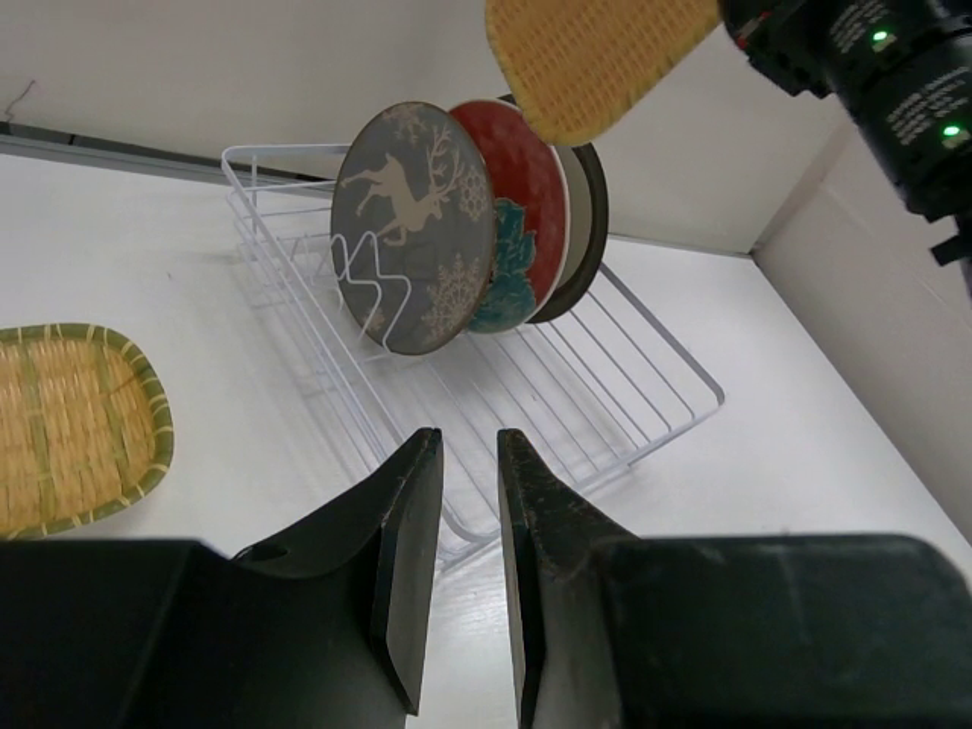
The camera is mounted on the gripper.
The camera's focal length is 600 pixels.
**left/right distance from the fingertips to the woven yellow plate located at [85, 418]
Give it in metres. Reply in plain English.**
Estimate: 0.279 m left.

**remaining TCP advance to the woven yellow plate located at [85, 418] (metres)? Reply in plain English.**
Roughly 0.156 m ahead of the tips.

